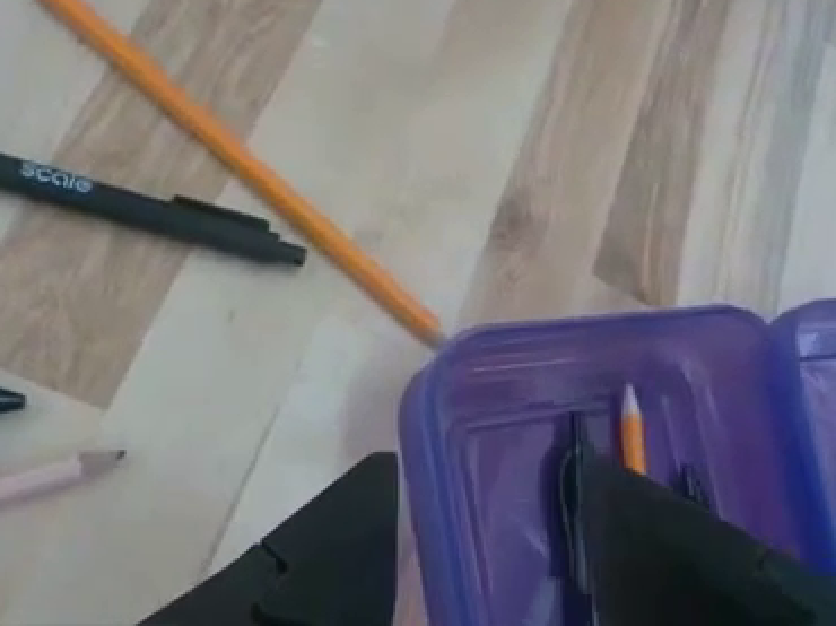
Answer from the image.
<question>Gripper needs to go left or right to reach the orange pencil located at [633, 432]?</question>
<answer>Right.</answer>
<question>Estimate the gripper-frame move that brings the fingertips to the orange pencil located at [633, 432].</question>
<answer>Right by 6.4 cm; down by 6.0 cm; forward by 13.7 cm.</answer>
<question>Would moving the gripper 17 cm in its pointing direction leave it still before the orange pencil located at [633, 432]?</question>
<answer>No.</answer>
